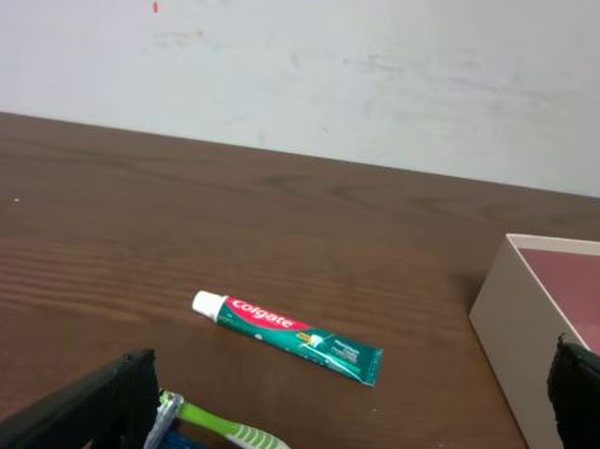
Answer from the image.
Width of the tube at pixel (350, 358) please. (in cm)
Approximately 2.2cm.

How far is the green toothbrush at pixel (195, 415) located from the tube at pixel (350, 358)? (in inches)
approx 4.2in

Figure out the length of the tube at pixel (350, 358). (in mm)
It's 146mm long.

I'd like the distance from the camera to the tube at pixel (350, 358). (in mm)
Somewhere near 296mm.

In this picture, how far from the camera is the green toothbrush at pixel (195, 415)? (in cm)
Roughly 24.3cm.

